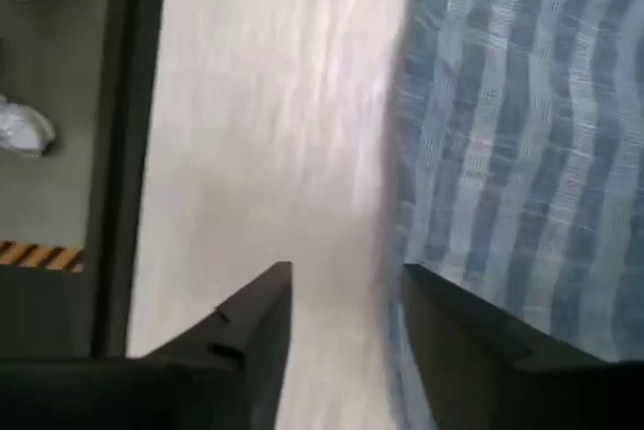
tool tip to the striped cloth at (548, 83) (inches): 4.1
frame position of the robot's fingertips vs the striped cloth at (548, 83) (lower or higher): lower
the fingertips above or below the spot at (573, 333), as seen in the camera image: above
